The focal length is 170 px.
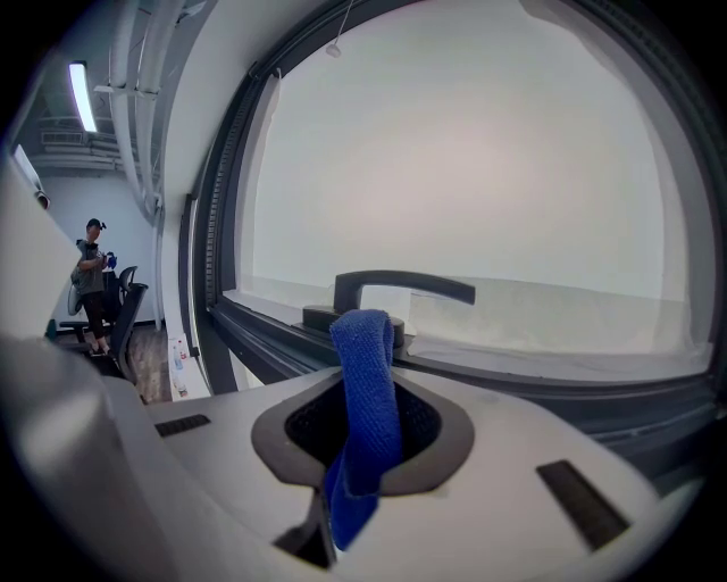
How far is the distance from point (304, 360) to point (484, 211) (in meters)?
0.204

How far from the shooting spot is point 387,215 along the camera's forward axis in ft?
0.548

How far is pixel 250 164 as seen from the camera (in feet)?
1.173

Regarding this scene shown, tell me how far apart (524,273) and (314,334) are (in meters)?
0.194

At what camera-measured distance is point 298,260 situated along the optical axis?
25.0cm

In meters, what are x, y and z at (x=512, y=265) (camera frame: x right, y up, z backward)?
(0.116, 0.017, -0.111)

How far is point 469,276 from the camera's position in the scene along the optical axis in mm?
130

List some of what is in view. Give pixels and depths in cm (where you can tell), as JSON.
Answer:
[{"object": "handle", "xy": [398, 277], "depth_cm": 13.2}, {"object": "folded blue cloth", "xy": [366, 393]}]

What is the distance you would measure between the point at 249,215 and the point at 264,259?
5.84 inches

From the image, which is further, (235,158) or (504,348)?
(235,158)

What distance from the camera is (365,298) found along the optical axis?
0.186m

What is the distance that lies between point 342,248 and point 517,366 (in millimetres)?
202

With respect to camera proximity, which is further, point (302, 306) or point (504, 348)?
point (302, 306)

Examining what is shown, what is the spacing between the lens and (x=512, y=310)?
4.46 inches

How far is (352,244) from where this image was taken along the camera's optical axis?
0.633ft

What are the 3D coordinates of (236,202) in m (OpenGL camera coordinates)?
(-0.336, 0.216, -0.355)

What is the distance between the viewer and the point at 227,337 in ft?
0.858

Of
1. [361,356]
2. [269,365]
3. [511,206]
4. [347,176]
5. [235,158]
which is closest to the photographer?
[361,356]
